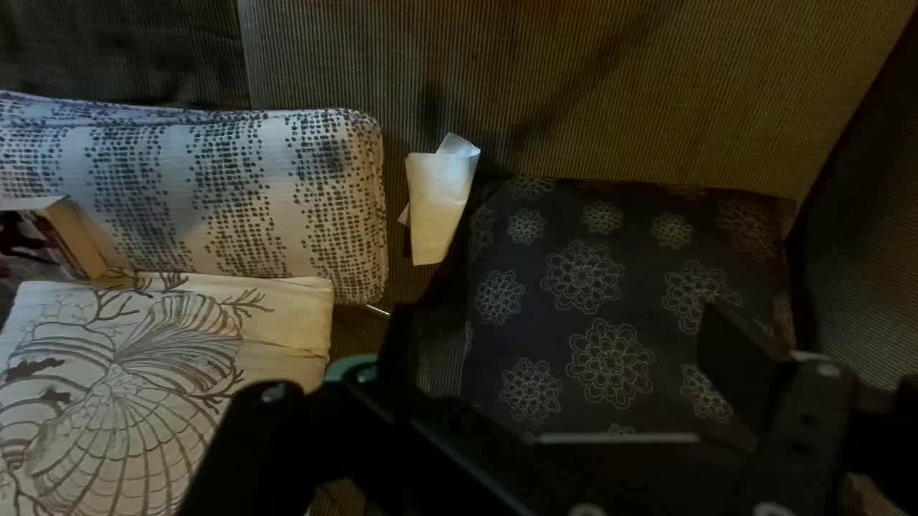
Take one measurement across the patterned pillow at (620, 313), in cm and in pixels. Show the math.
True size ≈ 42.0 cm
Edge pixels: (469, 305), (791, 322)
Size in the image = √((791 − 469)² + (322 − 305)²) = 322 px
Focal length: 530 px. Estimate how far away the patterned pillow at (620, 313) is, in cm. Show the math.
Distance = focal length × true size ÷ size in the image = 530 × 42.0 ÷ 322 = 69.1 cm
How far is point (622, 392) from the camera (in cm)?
61.1
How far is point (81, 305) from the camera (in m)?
0.65
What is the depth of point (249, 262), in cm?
67.0
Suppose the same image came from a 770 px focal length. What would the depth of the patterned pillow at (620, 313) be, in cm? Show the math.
Distance = focal length × true size ÷ size in the image = 770 × 42.0 ÷ 322 = 100.4 cm
